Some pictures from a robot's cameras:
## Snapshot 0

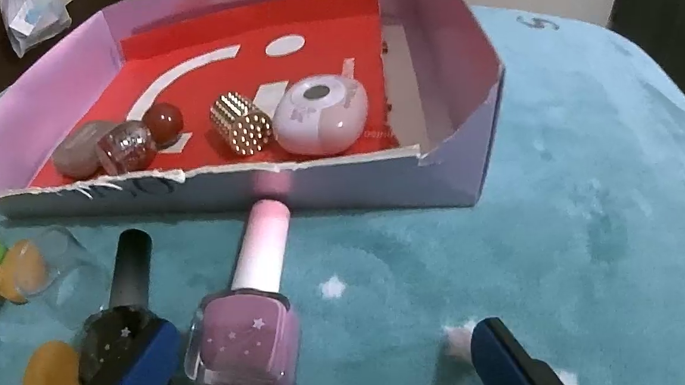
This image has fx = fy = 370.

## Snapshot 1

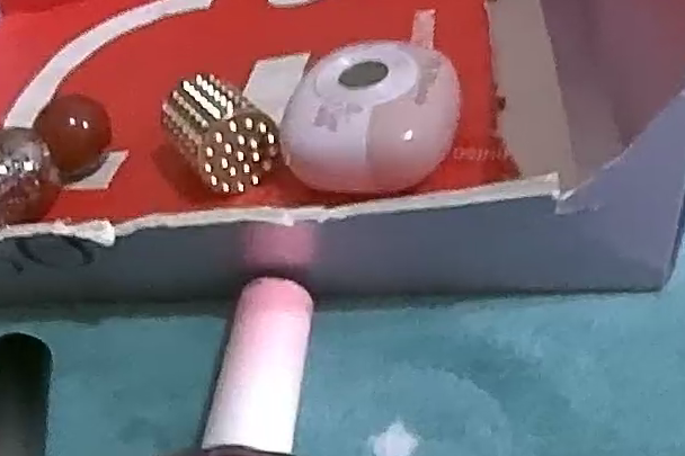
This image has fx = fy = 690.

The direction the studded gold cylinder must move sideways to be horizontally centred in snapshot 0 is right.
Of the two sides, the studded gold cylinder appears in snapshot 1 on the left.
